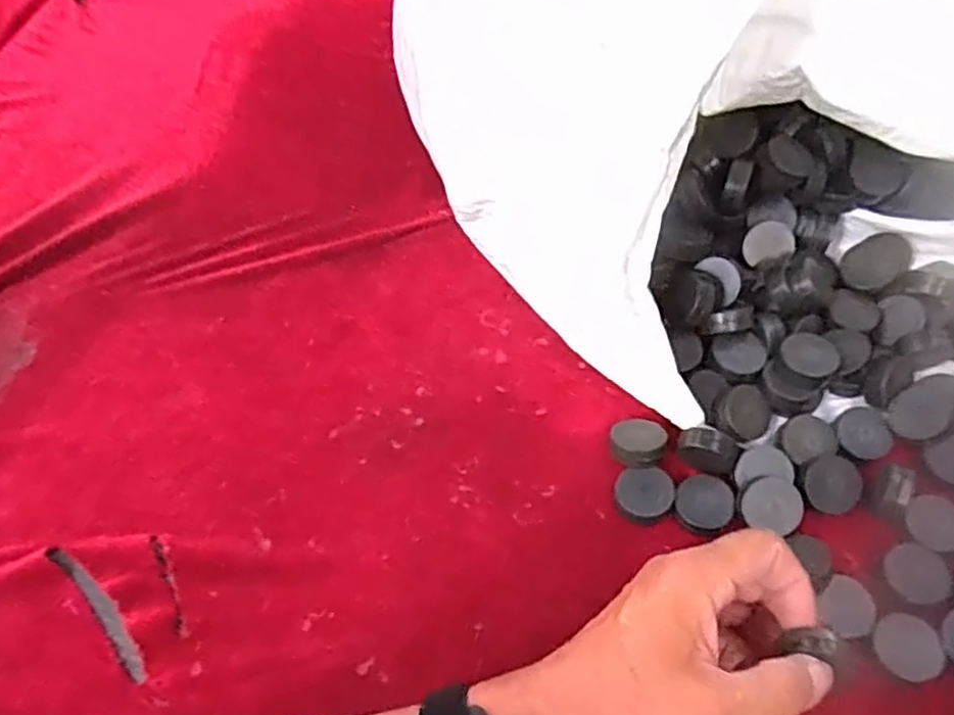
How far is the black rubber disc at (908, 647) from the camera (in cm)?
35.0
